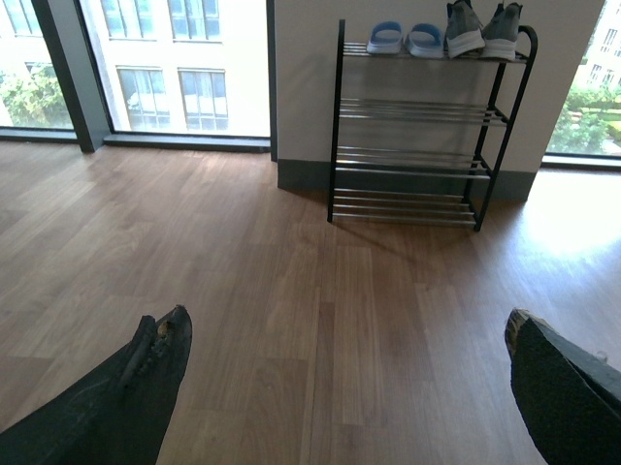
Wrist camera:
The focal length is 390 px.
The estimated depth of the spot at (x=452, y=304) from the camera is 90cm.
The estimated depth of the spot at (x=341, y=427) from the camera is 64cm.
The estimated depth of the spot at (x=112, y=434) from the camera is 7cm.
